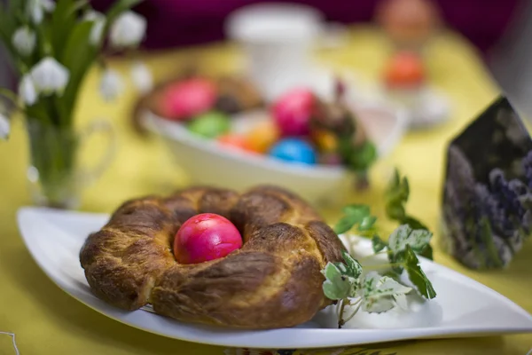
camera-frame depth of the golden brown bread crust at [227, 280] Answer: ~53.2 centimetres
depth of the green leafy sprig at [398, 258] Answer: ~58.4 centimetres
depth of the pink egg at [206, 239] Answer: ~55.9 centimetres
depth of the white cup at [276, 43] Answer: ~95.4 centimetres
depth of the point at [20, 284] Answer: ~62.2 centimetres
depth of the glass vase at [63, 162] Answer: ~72.7 centimetres
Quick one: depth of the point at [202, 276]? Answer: ~53.5 centimetres
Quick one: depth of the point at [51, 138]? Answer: ~71.4 centimetres
